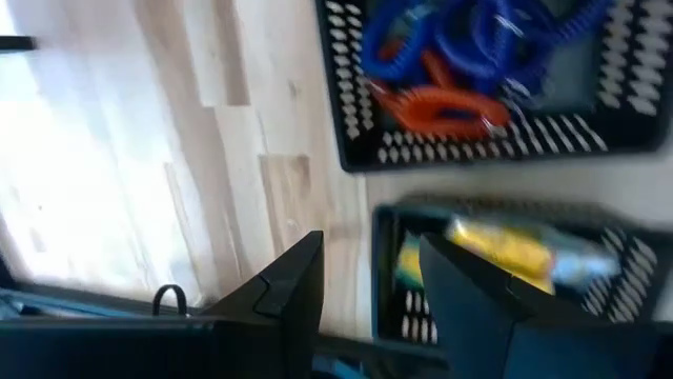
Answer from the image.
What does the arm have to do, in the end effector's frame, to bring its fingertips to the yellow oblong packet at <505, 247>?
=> Right by 9.5 cm; down by 5.1 cm; forward by 9.5 cm
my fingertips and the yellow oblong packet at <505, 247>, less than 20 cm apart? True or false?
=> True
